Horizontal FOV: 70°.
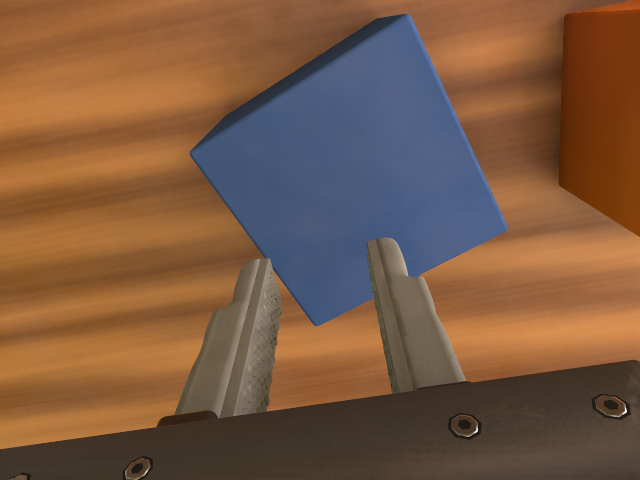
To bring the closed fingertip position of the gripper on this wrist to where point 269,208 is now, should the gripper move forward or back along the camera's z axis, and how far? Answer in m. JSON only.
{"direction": "forward", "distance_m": 0.029}

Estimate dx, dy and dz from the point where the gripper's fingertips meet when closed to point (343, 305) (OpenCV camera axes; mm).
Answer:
(10, 19, 50)

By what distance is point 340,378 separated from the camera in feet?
1.115

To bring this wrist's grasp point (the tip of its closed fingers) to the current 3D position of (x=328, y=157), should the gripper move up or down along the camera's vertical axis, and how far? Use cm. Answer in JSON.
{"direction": "up", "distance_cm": 4.5}

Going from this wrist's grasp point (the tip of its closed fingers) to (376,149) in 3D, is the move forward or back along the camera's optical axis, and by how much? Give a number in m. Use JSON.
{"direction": "forward", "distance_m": 0.020}

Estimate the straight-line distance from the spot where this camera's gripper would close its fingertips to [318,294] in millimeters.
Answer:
49

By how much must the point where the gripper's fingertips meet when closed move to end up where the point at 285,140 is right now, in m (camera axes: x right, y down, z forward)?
(-0.015, -0.051, 0.018)

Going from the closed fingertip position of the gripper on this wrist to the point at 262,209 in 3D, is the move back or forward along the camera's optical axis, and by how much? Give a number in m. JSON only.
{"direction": "forward", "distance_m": 0.030}

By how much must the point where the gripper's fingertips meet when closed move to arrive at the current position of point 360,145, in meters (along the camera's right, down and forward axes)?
(0.015, -0.050, 0.019)

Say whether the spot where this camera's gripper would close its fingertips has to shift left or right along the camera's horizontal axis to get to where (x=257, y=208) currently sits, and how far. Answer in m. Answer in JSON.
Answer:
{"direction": "left", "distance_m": 0.027}

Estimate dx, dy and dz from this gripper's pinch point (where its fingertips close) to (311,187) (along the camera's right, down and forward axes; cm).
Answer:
(-0.4, -3.4, 2.6)

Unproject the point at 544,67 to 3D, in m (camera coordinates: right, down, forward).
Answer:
(0.123, -0.094, 0.251)

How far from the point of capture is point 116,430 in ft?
1.176

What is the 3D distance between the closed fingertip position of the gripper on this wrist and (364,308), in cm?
15.7

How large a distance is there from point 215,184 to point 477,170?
0.354 feet

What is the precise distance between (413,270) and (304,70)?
10.3 centimetres

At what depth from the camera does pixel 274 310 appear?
0.505ft

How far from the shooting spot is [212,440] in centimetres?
7.4

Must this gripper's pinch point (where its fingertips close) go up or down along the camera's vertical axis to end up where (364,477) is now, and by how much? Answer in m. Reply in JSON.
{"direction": "down", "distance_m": 0.021}

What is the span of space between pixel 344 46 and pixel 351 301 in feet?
0.370
